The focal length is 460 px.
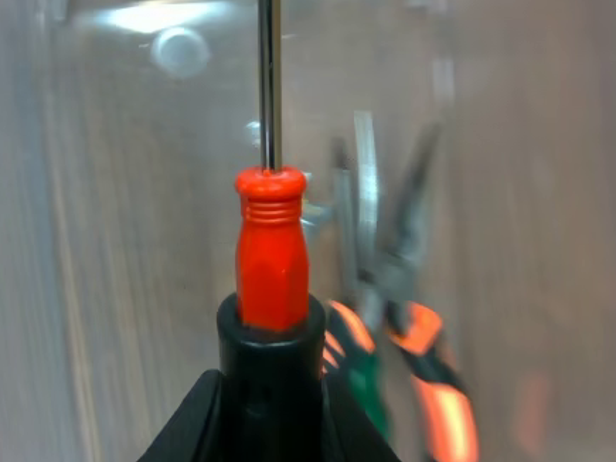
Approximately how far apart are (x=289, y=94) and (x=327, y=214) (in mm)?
52

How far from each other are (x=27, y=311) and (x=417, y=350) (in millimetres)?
151

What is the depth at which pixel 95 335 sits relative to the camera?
17.4cm

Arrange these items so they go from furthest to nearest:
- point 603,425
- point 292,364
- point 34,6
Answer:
point 603,425, point 34,6, point 292,364

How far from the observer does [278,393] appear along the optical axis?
2.91 inches

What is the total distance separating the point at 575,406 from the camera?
22.2 centimetres

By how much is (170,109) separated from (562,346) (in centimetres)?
20.2

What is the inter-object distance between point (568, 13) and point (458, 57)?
0.190 ft

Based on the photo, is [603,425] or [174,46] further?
[603,425]

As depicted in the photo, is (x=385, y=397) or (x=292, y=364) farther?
(x=385, y=397)

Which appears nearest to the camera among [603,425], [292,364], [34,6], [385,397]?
[292,364]

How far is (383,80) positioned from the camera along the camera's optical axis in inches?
7.69

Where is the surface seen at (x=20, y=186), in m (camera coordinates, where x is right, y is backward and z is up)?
(-0.110, -0.166, 0.017)

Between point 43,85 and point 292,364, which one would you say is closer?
point 292,364

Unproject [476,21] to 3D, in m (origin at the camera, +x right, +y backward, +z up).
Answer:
(0.073, -0.203, 0.091)

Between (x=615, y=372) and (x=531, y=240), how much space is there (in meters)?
0.077

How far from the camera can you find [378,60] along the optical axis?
195mm

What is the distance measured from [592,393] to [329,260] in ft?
0.466

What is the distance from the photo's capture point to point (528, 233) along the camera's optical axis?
8.39 inches

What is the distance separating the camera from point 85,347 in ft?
0.570

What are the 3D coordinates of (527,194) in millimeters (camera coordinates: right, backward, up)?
(97, -212, 16)

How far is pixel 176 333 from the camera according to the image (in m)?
0.181

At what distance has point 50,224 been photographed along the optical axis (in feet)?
0.554
